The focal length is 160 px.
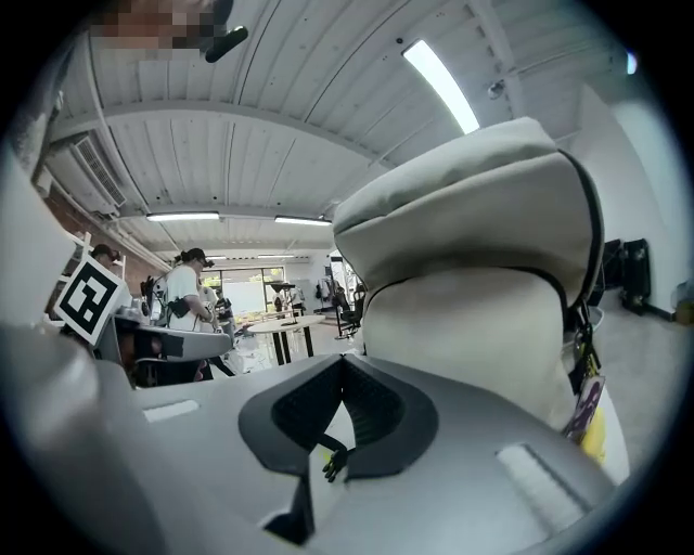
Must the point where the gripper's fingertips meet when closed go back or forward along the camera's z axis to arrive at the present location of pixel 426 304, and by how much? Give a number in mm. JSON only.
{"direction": "forward", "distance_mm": 53}

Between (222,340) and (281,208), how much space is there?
338.0 centimetres

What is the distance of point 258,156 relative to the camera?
5.574ft

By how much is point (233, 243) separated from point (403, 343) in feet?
15.729

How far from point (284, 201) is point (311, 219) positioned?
2.050 feet

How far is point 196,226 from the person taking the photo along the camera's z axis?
8.866 ft

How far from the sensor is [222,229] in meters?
3.147

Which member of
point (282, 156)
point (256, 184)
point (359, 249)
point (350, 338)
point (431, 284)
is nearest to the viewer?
point (431, 284)

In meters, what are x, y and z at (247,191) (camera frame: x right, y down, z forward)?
(-1.581, -1.386, 2.286)

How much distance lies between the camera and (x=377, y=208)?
0.512 feet

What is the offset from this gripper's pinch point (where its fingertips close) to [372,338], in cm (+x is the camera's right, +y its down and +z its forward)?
(4.6, 3.3, 10.2)

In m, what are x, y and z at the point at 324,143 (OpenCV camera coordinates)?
(-0.217, -1.511, 1.562)

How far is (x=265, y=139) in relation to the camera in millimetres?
1472

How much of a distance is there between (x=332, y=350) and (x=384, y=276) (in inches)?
117.94

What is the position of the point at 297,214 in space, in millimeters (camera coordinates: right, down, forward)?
(-974, -1296, 3257)

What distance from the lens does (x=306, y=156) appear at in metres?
1.904

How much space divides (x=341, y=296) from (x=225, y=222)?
10.050ft

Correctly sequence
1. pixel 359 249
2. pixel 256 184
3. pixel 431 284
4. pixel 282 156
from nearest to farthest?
pixel 431 284 < pixel 359 249 < pixel 282 156 < pixel 256 184

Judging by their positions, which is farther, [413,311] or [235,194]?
[235,194]

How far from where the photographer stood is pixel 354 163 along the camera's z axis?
2164mm

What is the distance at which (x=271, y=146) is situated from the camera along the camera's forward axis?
1.607 m

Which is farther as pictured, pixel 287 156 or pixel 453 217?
pixel 287 156

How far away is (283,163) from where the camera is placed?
1.922 m

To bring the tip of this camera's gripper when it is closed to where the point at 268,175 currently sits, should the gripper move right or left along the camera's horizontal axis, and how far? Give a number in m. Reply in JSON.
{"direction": "left", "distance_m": 1.112}

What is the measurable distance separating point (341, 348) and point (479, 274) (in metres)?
3.118

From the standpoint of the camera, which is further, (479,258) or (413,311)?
(413,311)

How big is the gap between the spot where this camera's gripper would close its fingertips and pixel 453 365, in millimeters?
108
